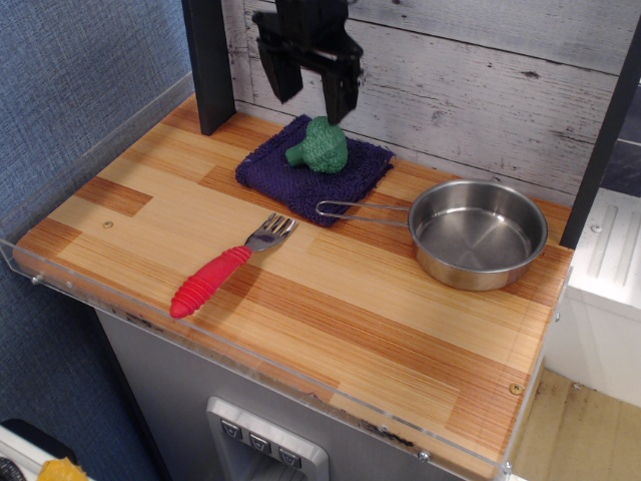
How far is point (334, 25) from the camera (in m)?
0.44
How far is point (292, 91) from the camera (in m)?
0.50
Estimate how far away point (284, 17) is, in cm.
42.8
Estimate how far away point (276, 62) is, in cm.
47.4
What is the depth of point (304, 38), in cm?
42.8
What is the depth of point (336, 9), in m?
0.44
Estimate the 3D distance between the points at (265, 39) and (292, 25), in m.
0.05
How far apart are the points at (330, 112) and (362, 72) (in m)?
0.04
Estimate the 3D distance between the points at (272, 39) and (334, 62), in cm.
6.3
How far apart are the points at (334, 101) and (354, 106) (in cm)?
3.1
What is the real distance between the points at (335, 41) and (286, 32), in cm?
3.7
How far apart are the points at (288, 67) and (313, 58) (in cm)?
4.2
